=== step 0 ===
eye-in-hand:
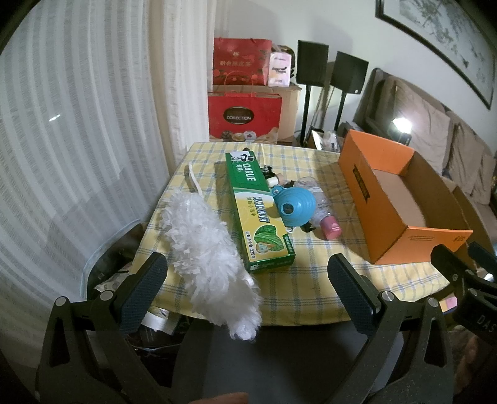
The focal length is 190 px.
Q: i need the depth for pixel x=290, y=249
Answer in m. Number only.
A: 0.217
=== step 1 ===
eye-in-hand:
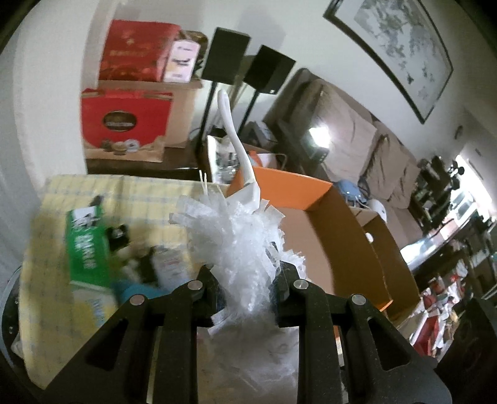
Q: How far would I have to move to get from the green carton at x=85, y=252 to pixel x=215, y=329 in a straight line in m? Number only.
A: 0.205
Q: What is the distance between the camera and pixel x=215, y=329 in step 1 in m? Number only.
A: 0.074
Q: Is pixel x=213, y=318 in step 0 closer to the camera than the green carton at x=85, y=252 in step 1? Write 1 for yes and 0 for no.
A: 1
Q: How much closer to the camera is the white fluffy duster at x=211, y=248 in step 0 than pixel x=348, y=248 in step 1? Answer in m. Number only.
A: 0.179
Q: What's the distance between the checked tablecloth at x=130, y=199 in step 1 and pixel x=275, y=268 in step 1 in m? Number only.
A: 0.297
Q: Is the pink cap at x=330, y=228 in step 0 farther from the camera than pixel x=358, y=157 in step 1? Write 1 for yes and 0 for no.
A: 0
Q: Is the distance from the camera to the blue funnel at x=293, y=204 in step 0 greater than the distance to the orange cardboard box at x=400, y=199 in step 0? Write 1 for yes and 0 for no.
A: 0
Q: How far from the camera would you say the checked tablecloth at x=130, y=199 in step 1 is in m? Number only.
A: 0.292
